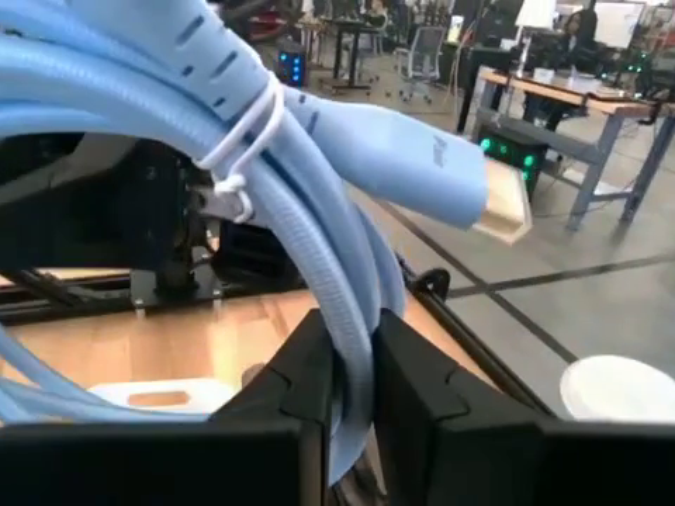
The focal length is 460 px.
1. Which lies at a shorter distance from the camera: the point at (345,232) or the point at (367,83)? Answer in a sentence.
The point at (345,232) is closer.
2. what is distance of the point at (283,444) to the camera
Answer in centimeters. Round it. Answer in a sentence.
It's 3 cm away.
3. What's the depth to the coil seen at (349,338), in centimeters? Round it. Tell me briefly.
Somewhere near 9 cm.
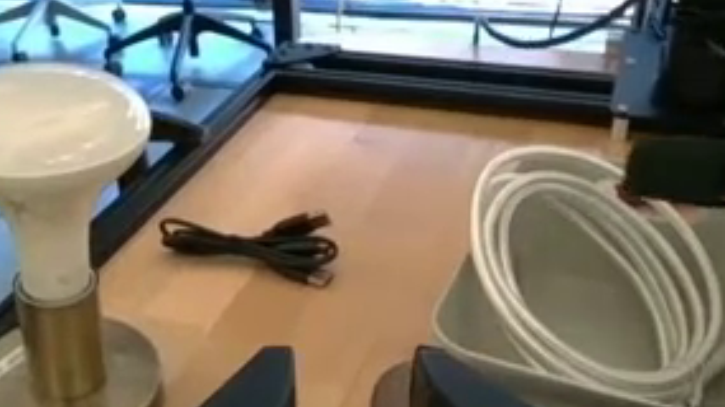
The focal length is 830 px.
4. Which lies at a shorter distance from the camera: the point at (571,85) or the point at (497,349)? Answer in a sentence.
The point at (497,349) is closer.
5. what is distance of the lamp seen at (41,258) to the camera
Answer in centimeters. Round it. Answer in a sentence.
It's 35 cm away.
6. What's the depth to the point at (97,375), in centimeters? Round it. Tell me briefly.
Somewhere near 40 cm.
